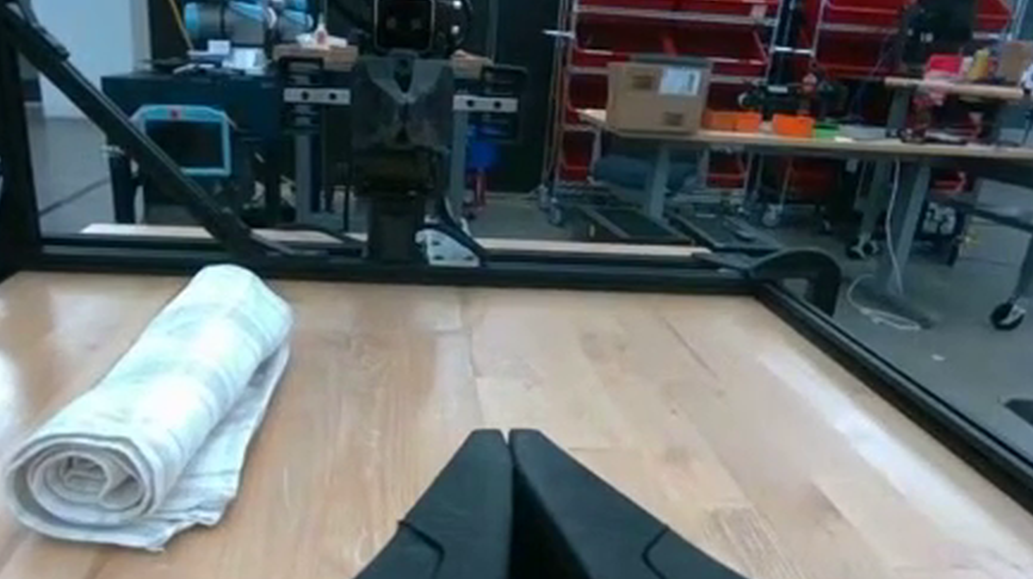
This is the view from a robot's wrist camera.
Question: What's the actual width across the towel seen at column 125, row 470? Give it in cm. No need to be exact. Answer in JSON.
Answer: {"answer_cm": 10}

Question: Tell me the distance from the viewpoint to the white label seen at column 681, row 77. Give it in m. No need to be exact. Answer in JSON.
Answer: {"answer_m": 2.81}

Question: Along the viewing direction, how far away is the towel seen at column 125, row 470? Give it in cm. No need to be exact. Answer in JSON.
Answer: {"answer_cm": 36}

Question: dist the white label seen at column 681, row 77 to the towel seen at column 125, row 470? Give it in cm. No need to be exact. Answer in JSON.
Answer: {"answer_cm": 283}

